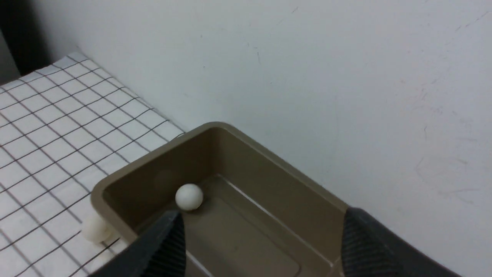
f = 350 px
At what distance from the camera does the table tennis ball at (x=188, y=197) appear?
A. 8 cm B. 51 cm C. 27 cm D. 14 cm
B
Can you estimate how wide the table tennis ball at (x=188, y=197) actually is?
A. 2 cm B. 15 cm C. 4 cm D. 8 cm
C
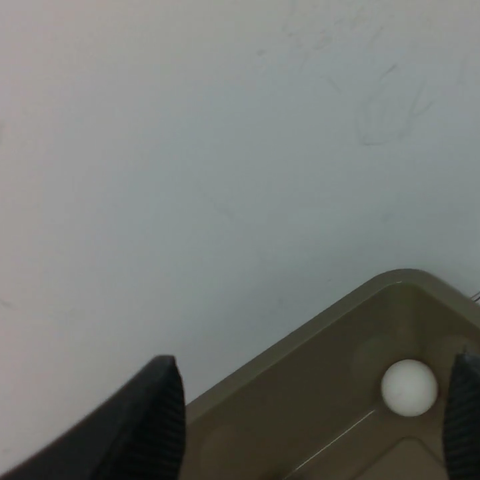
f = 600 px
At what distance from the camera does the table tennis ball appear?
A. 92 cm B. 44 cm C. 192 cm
B
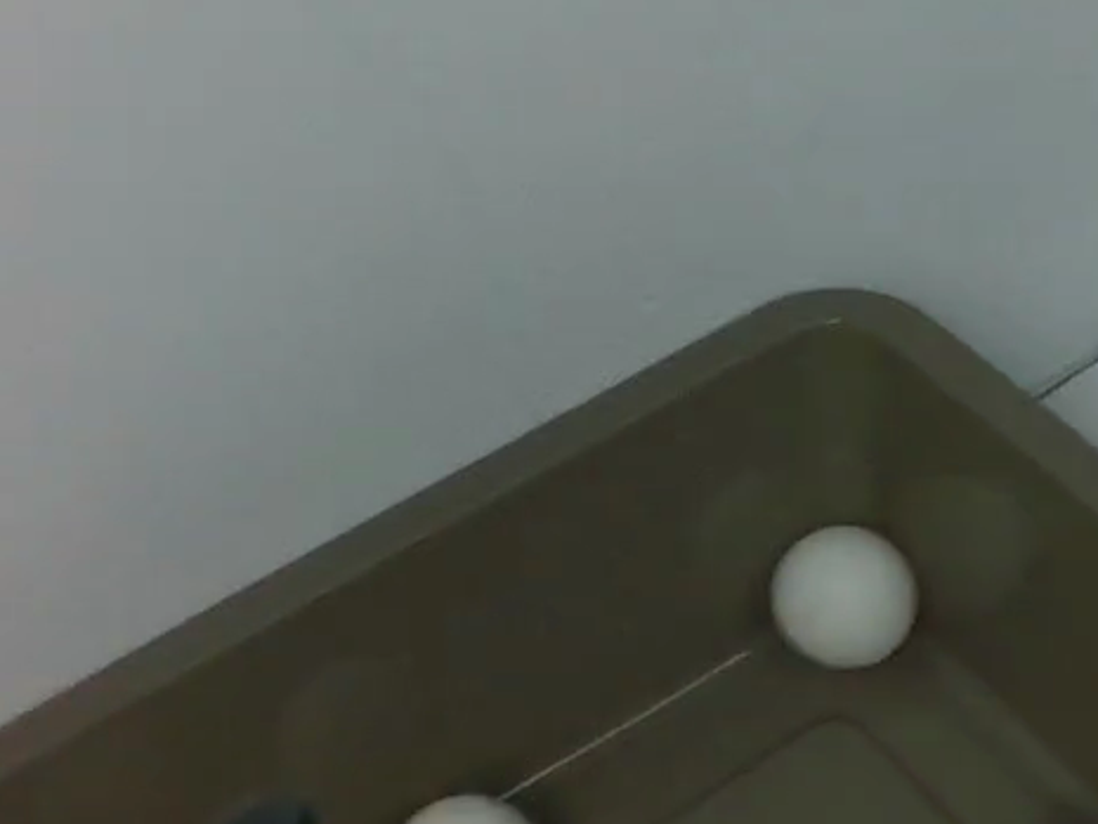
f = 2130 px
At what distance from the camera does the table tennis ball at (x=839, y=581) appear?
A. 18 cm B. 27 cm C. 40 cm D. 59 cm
D
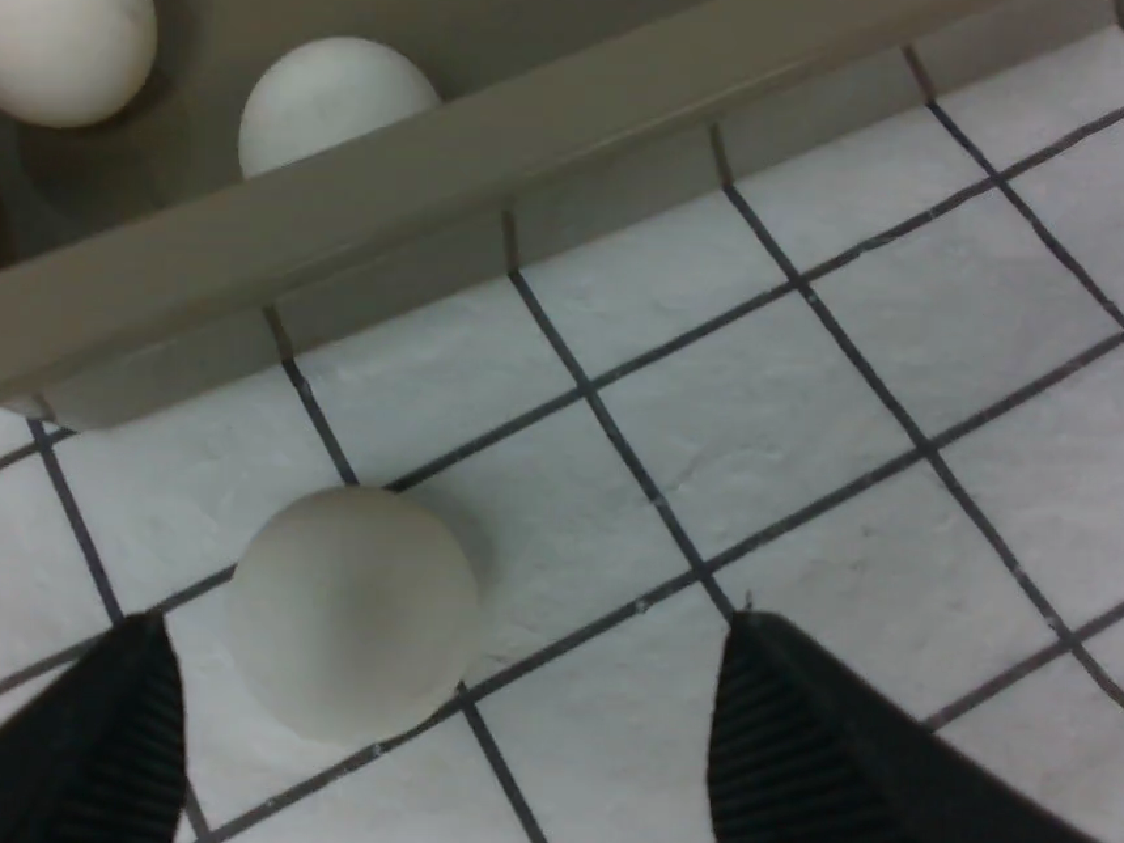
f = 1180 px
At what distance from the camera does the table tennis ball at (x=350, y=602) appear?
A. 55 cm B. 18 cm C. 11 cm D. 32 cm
B
